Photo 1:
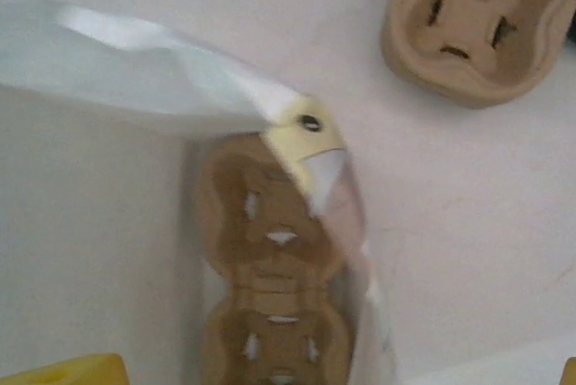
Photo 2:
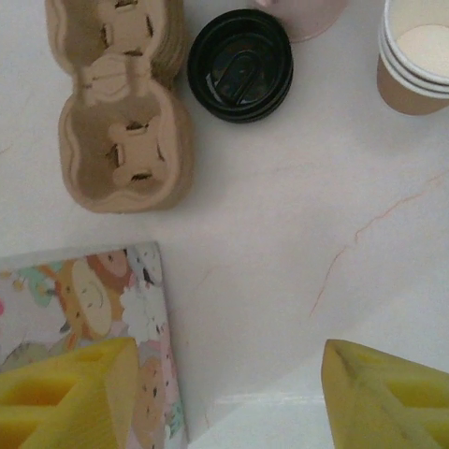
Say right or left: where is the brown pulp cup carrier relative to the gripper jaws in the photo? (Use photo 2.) left
